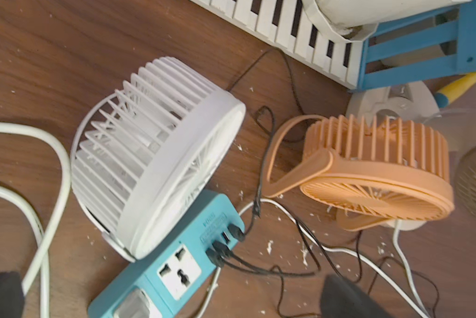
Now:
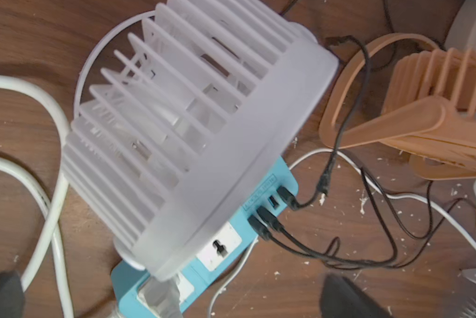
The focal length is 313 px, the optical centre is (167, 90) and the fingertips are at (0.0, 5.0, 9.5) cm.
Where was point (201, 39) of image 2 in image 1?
[159, 94]
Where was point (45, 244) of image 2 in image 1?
[37, 266]
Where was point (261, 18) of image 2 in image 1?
[193, 80]
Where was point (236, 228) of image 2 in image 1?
[195, 257]
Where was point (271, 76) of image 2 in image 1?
[195, 110]
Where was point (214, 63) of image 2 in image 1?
[167, 107]
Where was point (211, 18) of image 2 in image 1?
[164, 82]
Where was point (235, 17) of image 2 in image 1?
[178, 80]
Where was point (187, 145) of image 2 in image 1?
[150, 151]
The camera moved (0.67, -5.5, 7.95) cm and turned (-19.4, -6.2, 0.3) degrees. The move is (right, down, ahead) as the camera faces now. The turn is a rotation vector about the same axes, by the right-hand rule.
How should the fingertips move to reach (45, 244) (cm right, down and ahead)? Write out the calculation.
In image 1: (37, 266)
Lens distortion: small
With the camera's turn undone = (37, 266) rotated by (19.4, 6.2, -0.3) degrees = (88, 142)
Disparity in y = 142 − 244 = -102 px
Pixels from centre = 142 − 90 = 52 px
Depth = (focal length × move down − pixels from centre × move ahead) ÷ disparity = (313 × (-5.5) − 52 × 7.95) ÷ (-102) = (-1721.5 − 413.4) ÷ (-102) = -2134.9 ÷ (-102) = 20.9 cm
Right of the camera ≈ -8.2 cm
Down from the camera ≈ 9.6 cm
From the fingertips = (right, down, depth) − fingertips = (-8.2, 9.6, 20.9) − (0.0, 5.0, 9.5) = (-8.2, 4.6, 11.4) cm
Between the fingers? no
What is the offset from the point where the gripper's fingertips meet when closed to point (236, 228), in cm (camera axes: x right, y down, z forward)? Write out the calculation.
In image 1: (195, 257)
Lens distortion: small
With the camera's turn undone = (195, 257) rotated by (19.4, 6.2, -0.3) degrees = (225, 139)
Disparity in y = 139 − 228 = -89 px
Pixels from centre = 139 − 90 = 49 px
Depth = (focal length × move down − pixels from centre × move ahead) ÷ disparity = (313 × (-5.5) − 49 × 7.95) ÷ (-89) = (-1721.5 − 389.55) ÷ (-89) = -2111.05 ÷ (-89) = 23.7 cm
Right of the camera ≈ 5.2 cm
Down from the camera ≈ 9.7 cm
From the fingertips = (right, down, depth) − fingertips = (5.2, 9.7, 23.7) − (0.0, 5.0, 9.5) = (5.2, 4.7, 14.2) cm
Between the fingers? no
